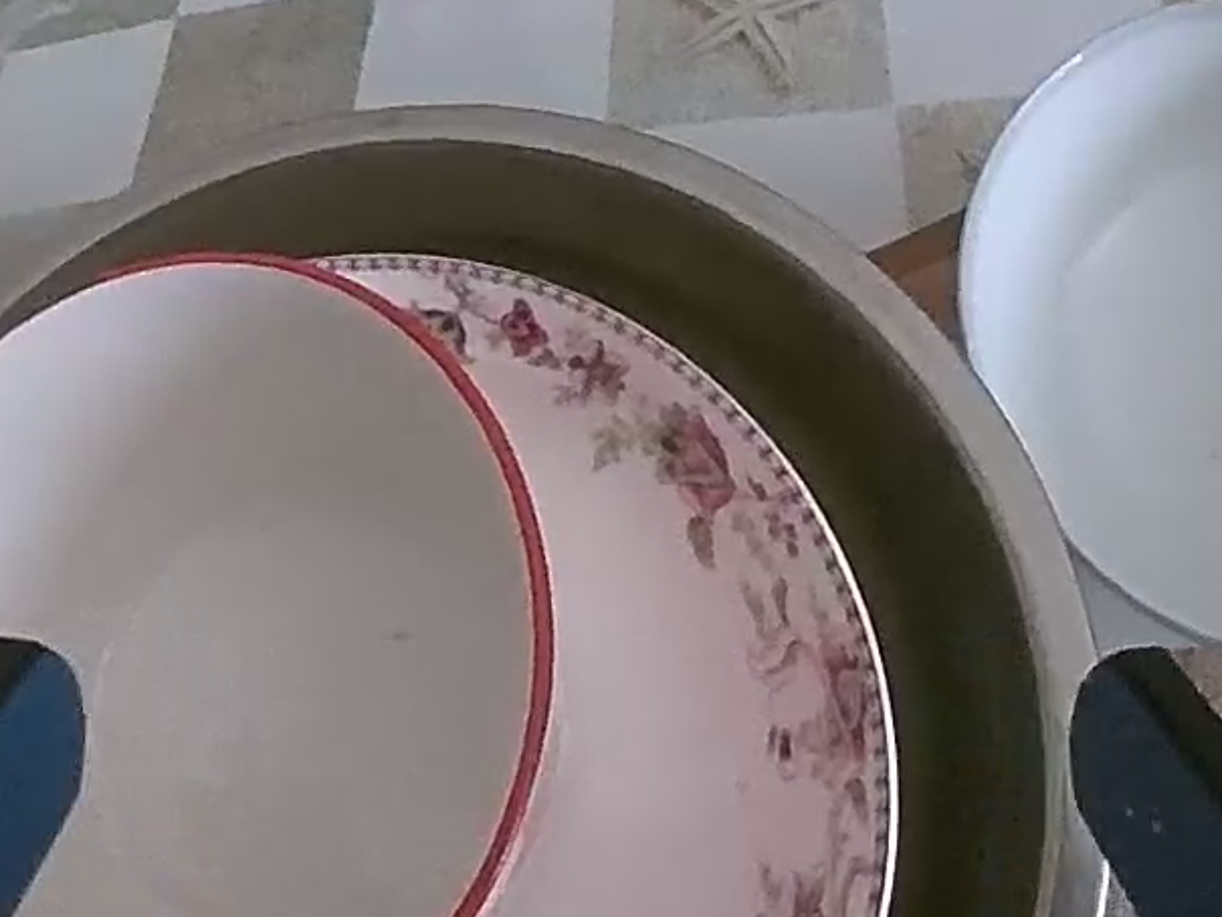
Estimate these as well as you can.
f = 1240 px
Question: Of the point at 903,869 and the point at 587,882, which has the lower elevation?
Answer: point at 587,882

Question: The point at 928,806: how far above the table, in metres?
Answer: 0.054

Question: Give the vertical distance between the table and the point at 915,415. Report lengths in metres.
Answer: 0.056

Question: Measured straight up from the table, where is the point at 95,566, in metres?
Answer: 0.061

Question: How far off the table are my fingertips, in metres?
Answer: 0.100

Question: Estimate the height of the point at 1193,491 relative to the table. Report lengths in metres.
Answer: 0.021

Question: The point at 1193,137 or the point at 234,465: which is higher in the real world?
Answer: point at 234,465

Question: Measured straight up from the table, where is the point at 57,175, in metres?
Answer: 0.000

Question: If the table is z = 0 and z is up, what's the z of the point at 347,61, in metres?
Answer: 0.000

